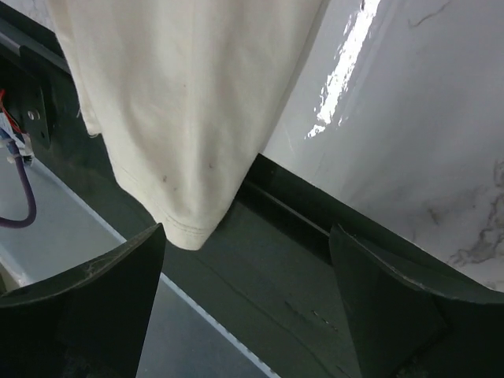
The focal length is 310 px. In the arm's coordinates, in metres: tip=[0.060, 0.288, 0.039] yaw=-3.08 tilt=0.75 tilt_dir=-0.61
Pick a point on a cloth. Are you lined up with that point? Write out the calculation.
Cloth: at (181, 80)
Spot straight below the gripper: (278, 208)
Error right in the image ≈ -0.049 m
Error up in the image ≈ 0.066 m
Image right, in the arm's axes = (cos(yaw), sin(yaw)) = (cos(-3.08), sin(-3.08)) = (-0.998, -0.062)
Image up, in the arm's axes = (-sin(yaw), cos(yaw)) = (0.062, -0.998)
Move = error right · image right + error up · image up = -0.049 · (-0.998, -0.062) + 0.066 · (0.062, -0.998) = (0.053, -0.063) m
Goal = tip + move = (0.060, 0.288) + (0.053, -0.063) = (0.113, 0.225) m
Distance to move = √(0.053² + (-0.063)²) = 0.082 m
Lined up (within 0.02 m)? 0.082 ≥ 0.02, so no
